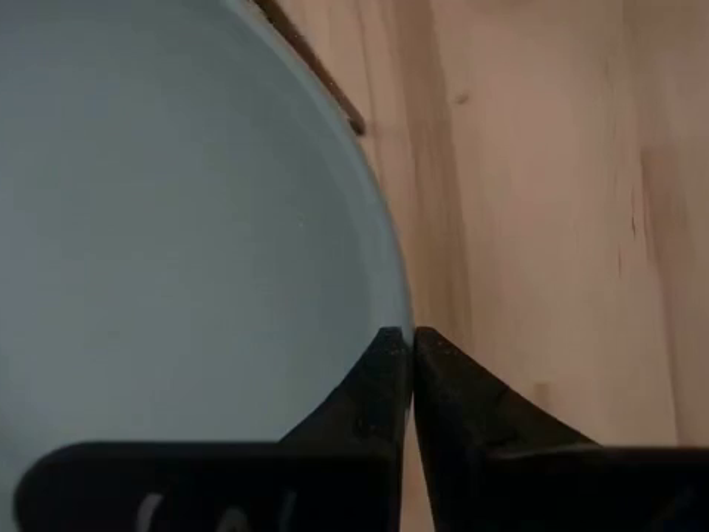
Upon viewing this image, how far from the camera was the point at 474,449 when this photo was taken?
0.06m

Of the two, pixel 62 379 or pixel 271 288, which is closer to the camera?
pixel 271 288

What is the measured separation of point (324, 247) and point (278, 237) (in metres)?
0.01

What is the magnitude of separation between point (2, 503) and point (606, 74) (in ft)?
1.17

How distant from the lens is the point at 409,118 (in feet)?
1.03

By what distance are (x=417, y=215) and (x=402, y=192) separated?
0.02m

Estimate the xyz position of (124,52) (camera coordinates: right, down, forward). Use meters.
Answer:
(-0.055, -0.051, 0.117)

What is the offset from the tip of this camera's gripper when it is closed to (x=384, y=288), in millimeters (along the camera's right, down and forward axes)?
(-7, -15, 7)

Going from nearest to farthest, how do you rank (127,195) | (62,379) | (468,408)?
(468,408), (127,195), (62,379)

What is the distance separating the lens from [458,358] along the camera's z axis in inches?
3.43

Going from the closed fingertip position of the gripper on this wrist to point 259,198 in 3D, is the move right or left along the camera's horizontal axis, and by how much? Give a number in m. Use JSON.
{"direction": "left", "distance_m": 0.038}

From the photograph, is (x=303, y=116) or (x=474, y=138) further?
(x=474, y=138)

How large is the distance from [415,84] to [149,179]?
0.749 feet

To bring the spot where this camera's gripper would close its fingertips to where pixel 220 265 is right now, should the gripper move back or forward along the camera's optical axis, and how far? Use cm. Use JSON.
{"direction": "forward", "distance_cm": 2.2}

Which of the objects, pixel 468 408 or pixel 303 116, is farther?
pixel 303 116

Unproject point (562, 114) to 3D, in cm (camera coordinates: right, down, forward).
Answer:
(12.9, -9.4, 29.2)

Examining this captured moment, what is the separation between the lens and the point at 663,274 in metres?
0.28

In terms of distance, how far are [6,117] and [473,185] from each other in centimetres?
24.2

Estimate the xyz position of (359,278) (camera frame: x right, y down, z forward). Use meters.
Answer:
(0.001, 0.003, 0.118)

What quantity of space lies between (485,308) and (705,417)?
5.59 inches

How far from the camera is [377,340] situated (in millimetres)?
97

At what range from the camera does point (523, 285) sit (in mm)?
296

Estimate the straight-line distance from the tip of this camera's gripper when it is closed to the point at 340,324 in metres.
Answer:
0.02

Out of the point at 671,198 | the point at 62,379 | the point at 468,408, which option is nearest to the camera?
the point at 468,408

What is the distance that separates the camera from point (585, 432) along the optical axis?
0.940 feet

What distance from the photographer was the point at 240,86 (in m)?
0.11

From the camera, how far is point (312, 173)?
0.11 m
